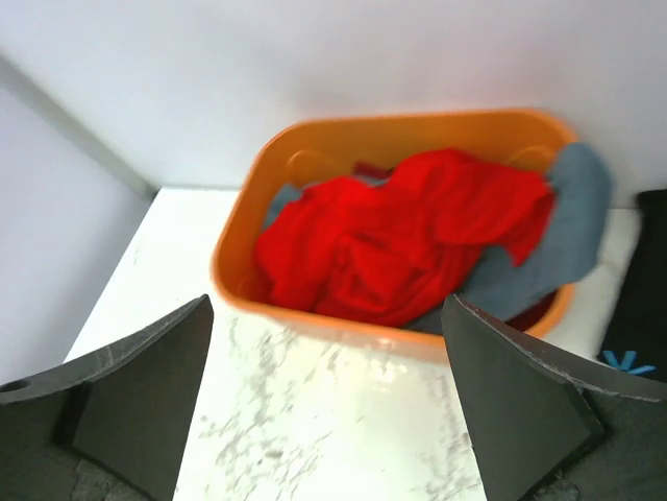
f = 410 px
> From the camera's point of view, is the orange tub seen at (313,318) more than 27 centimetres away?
yes
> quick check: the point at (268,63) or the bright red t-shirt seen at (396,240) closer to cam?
the bright red t-shirt seen at (396,240)
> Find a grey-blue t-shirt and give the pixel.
(558,235)
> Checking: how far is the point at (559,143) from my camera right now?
41.4 centimetres
